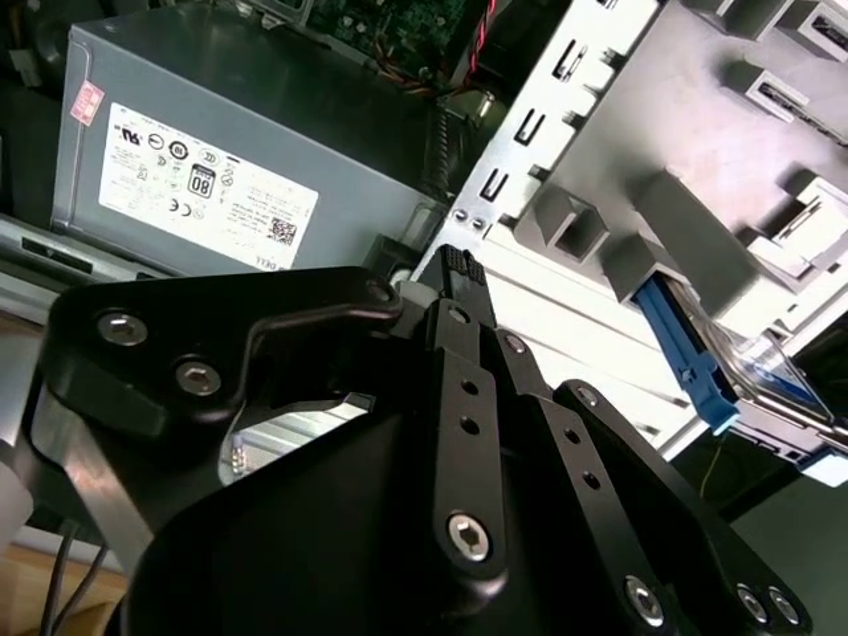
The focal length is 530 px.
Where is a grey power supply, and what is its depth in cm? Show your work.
Pixel: (228, 146)
Edge pixels: (62, 127), (426, 162)
Size in pixels = sqrt((426 - 62)^2 + (162 - 127)^2) = 366 px
Real size: about 13.7 cm
Depth = focal length * real size / size in pixels = 530 * 13.7 / 366 = 19.8 cm
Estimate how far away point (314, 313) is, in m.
0.10
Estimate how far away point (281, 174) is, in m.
0.20
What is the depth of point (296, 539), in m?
0.06
